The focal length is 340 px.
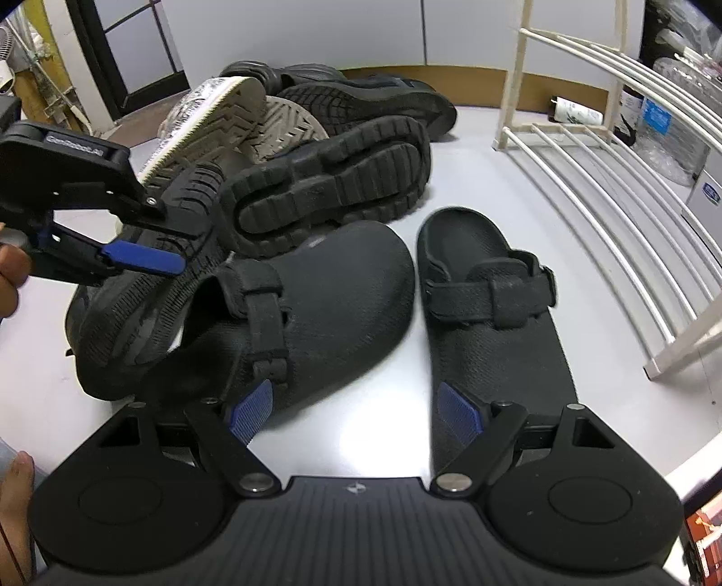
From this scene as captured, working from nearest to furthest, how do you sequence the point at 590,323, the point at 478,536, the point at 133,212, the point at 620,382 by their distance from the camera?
the point at 478,536 → the point at 133,212 → the point at 620,382 → the point at 590,323

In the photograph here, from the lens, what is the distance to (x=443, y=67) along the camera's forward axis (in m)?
0.494

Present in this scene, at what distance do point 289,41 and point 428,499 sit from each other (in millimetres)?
718

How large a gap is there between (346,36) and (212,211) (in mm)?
458

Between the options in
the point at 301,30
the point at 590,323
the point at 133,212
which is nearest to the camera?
the point at 133,212

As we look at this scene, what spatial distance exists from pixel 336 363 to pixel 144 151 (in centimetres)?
66.2

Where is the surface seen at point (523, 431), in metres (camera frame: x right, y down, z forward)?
(0.047, 0.035, 0.082)

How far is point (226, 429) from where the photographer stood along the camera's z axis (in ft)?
0.250

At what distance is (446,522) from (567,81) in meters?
0.707

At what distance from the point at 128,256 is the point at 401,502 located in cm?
21.8

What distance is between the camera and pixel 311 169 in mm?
310

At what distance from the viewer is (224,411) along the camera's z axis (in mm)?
94

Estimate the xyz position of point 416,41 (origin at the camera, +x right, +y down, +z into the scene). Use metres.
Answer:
(0.105, -0.477, 0.461)

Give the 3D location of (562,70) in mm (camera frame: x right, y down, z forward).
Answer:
(377, -436, 421)

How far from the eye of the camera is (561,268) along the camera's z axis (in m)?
0.328

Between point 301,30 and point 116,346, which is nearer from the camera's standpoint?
point 116,346

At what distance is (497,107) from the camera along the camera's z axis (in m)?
0.535

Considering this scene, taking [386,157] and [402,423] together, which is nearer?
[402,423]

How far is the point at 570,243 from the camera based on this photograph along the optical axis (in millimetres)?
352

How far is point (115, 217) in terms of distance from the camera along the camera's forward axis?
41.9cm

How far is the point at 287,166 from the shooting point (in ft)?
0.993

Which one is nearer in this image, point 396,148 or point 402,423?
point 402,423

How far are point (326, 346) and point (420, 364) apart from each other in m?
0.092
